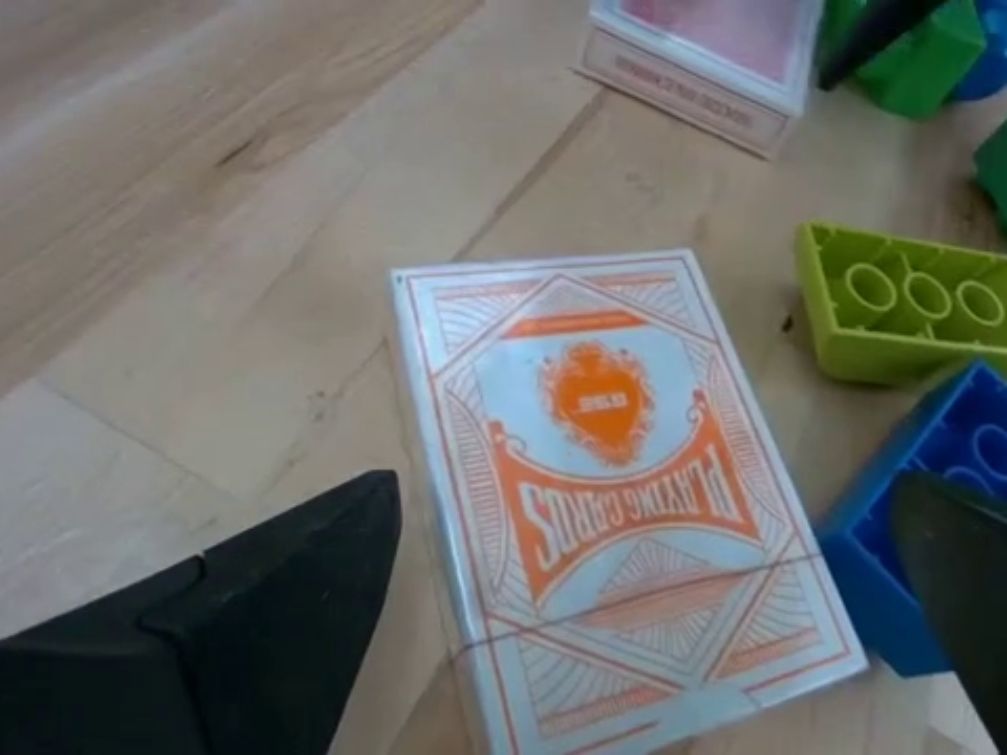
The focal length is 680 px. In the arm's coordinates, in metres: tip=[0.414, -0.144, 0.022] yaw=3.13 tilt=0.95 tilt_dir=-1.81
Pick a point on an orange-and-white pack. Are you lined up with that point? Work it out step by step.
Orange-and-white pack: at (611, 483)
Spot straight below the gripper: (636, 522)
Error right in the image ≈ -0.005 m
Error up in the image ≈ 0.007 m
Image right, in the arm's axes = (cos(yaw), sin(yaw)) = (cos(3.13), sin(3.13)) = (-1.000, 0.012)
Image up, in the arm's axes = (-sin(yaw), cos(yaw)) = (-0.012, -1.000)
Move = error right × image right + error up × image up = -0.005 × (-1.000, 0.012) + 0.007 × (-0.012, -1.000) = (0.005, -0.007) m
Target = tip + move = (0.414, -0.144) + (0.005, -0.007) = (0.419, -0.151) m
Distance to move = √(0.005² + (-0.007)²) = 0.009 m
Lined up (within 0.02 m)? 0.009 < 0.02, so yes
